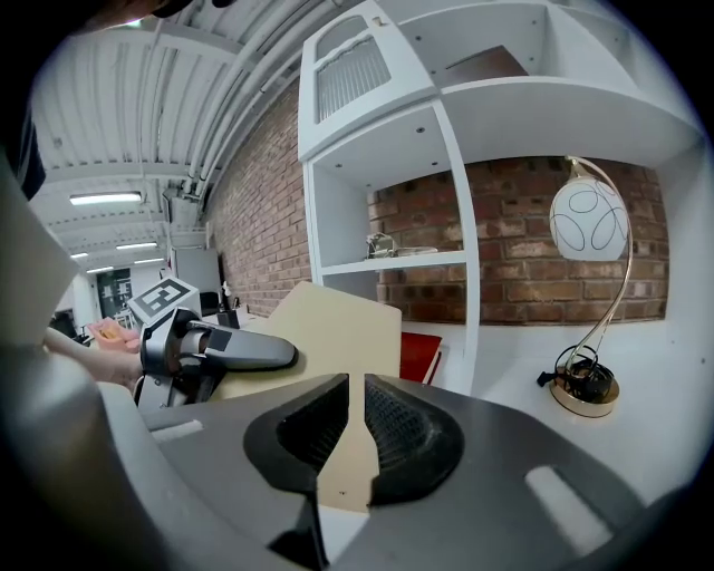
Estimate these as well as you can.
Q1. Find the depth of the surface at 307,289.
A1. Somewhere near 8.9in.

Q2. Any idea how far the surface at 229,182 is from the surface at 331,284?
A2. I'd say 84.7in.

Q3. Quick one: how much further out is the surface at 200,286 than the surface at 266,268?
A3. It's 16.2in farther away.

